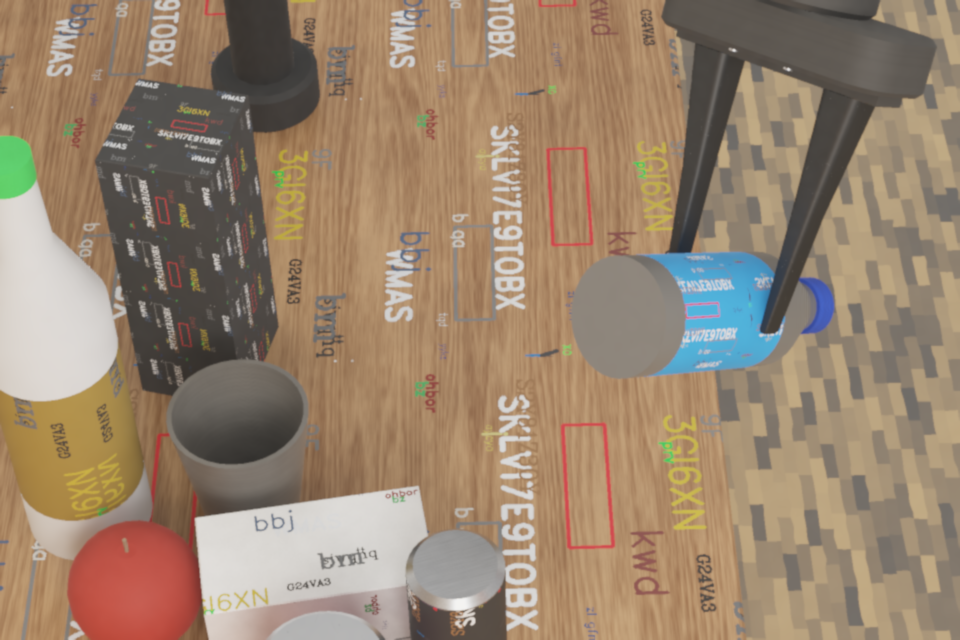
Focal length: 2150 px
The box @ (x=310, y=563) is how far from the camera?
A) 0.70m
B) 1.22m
B
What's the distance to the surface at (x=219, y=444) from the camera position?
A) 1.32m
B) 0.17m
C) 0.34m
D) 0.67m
A
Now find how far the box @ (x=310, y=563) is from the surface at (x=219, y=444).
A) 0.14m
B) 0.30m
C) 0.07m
A
